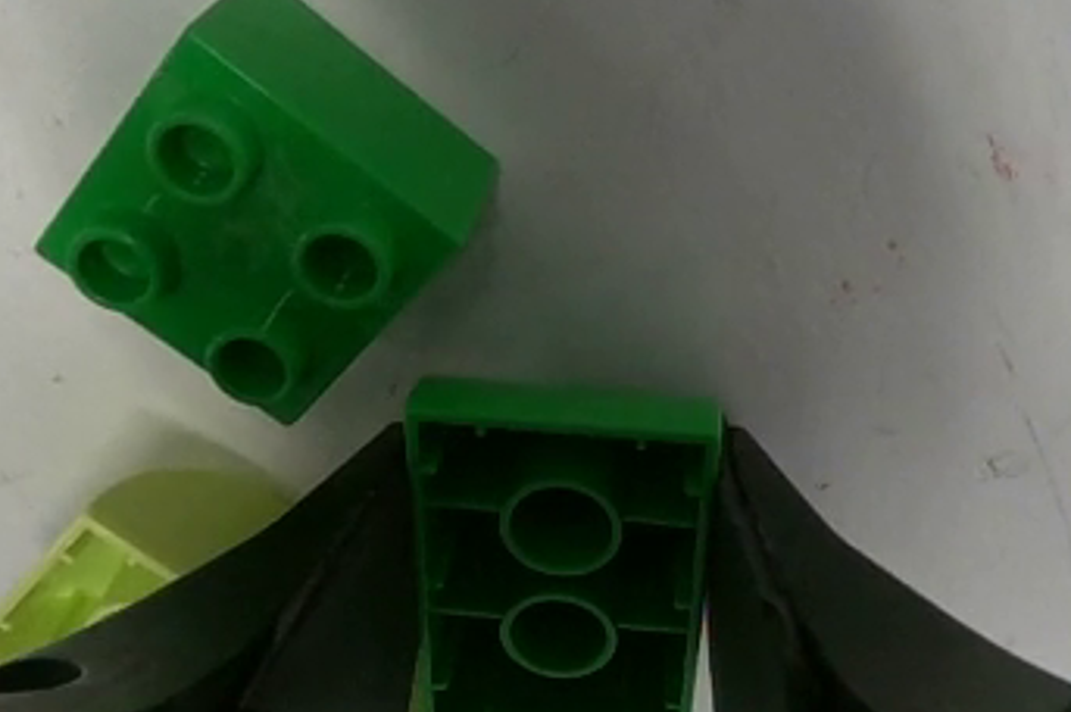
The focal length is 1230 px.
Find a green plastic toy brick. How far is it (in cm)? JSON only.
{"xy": [276, 195], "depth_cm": 11.4}
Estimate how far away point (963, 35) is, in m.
0.119
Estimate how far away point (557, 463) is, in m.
0.134
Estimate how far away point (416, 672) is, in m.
0.140
